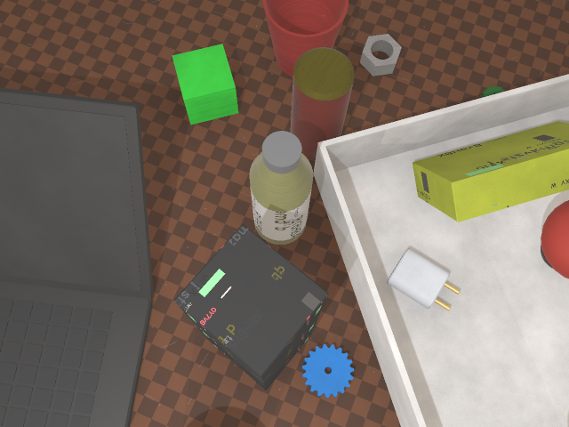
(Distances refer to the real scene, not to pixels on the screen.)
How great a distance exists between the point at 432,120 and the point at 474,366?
0.24m

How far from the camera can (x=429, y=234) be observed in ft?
1.98

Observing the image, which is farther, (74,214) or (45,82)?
(45,82)

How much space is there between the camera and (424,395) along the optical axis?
0.55m

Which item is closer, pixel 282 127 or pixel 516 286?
pixel 516 286

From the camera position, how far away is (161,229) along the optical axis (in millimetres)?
604

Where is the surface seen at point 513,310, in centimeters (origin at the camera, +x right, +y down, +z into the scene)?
(22.3, 9.4, 58.0)

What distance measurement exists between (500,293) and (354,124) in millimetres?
231

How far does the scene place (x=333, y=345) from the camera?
1.831 ft

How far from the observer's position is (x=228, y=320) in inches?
14.76

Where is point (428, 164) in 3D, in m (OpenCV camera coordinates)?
(0.142, -0.049, 0.585)

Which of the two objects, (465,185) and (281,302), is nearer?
(281,302)

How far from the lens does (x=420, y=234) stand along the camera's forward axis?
603 mm

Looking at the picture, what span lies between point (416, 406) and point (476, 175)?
203mm

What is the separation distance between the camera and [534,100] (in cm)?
60.8

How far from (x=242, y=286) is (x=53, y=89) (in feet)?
1.31

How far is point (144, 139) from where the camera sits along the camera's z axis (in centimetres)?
63.7
